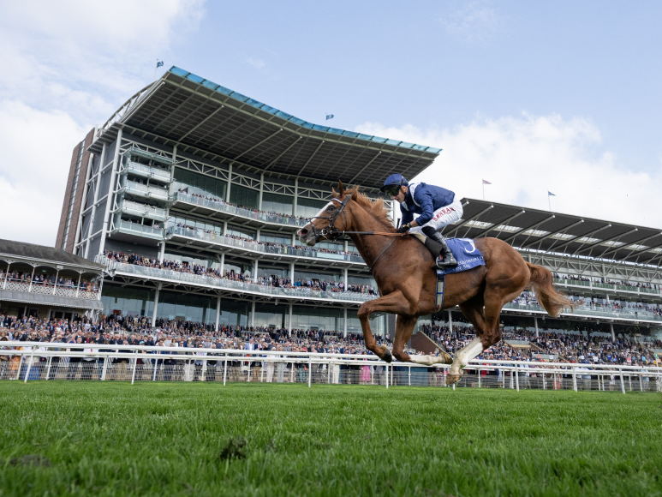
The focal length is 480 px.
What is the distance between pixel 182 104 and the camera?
129 ft

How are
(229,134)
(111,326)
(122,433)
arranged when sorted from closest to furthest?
1. (122,433)
2. (111,326)
3. (229,134)

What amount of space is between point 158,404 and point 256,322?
132 feet

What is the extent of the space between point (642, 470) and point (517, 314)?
51.1m

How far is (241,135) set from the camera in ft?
143

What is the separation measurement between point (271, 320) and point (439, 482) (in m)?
44.2

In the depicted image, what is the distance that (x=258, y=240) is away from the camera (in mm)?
46806

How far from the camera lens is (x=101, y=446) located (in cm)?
262

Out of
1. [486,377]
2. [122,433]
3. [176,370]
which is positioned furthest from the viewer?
[486,377]

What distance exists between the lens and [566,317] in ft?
166

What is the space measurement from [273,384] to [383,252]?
31.7ft

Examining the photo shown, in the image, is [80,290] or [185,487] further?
[80,290]

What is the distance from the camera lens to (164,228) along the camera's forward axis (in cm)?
4014

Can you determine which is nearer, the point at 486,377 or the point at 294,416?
the point at 294,416

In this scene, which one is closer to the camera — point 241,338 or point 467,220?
point 241,338

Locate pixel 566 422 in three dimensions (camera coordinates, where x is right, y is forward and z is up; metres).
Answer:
(2.25, 4.53, -1.66)

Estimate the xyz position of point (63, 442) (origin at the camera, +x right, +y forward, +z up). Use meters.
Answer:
(-1.50, 2.71, -1.09)

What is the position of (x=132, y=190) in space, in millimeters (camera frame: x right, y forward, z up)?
(-16476, 39821, 4802)

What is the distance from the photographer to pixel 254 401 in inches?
255

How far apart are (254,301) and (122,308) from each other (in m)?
11.4

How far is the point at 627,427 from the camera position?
14.0 ft

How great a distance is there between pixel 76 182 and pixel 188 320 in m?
22.6

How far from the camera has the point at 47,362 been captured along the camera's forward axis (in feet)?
46.4
